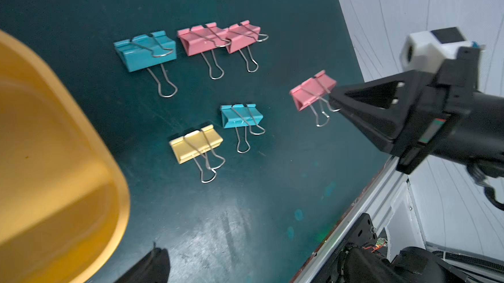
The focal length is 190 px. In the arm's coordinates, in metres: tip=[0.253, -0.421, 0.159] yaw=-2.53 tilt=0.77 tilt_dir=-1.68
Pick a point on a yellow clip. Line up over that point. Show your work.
Yellow clip: pixel (183, 150)
Where the gripper would land: (191, 210)
Error right in the picture ≈ -0.012 m
Error up in the picture ≈ 0.062 m
Picture right, in the arm's axes = (cos(yaw), sin(yaw)) = (cos(-2.53), sin(-2.53)) = (-0.819, -0.574)
Picture up, in the arm's axes = (-sin(yaw), cos(yaw)) = (0.574, -0.819)
Move = error right × picture right + error up × picture up = -0.012 × (-0.819, -0.574) + 0.062 × (0.574, -0.819) = (0.045, -0.044) m
New position = tip + move = (0.253, -0.421) + (0.045, -0.044) = (0.298, -0.465) m
Length of the move = √(0.045² + (-0.044)²) = 0.063 m
Lined up before moving (within 0.02 m)? 0.063 ≥ 0.02, so no
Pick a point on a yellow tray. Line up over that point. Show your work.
Yellow tray: pixel (59, 191)
Where the gripper would land: (191, 210)
Error right in the picture ≈ -0.107 m
Error up in the picture ≈ 0.027 m
Picture right, in the arm's axes = (cos(yaw), sin(yaw)) = (cos(-2.53), sin(-2.53)) = (-0.819, -0.574)
Picture up, in the arm's axes = (-sin(yaw), cos(yaw)) = (0.574, -0.819)
Move = error right × picture right + error up × picture up = -0.107 × (-0.819, -0.574) + 0.027 × (0.574, -0.819) = (0.103, 0.039) m
New position = tip + move = (0.253, -0.421) + (0.103, 0.039) = (0.356, -0.382) m
Length of the move = √(0.103² + 0.039²) = 0.110 m
Lined up before moving (within 0.02 m)? 0.110 ≥ 0.02, so no
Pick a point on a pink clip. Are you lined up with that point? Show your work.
Pink clip: pixel (200, 38)
Where the gripper would land: (191, 210)
Error right in the picture ≈ 0.001 m
Error up in the picture ≈ 0.180 m
Picture right, in the arm's axes = (cos(yaw), sin(yaw)) = (cos(-2.53), sin(-2.53)) = (-0.819, -0.574)
Picture up, in the arm's axes = (-sin(yaw), cos(yaw)) = (0.574, -0.819)
Move = error right × picture right + error up × picture up = 0.001 × (-0.819, -0.574) + 0.180 × (0.574, -0.819) = (0.103, -0.148) m
New position = tip + move = (0.253, -0.421) + (0.103, -0.148) = (0.356, -0.569) m
Length of the move = √(0.103² + (-0.148)²) = 0.180 m
Lined up (within 0.02 m)? 0.180 ≥ 0.02, so no
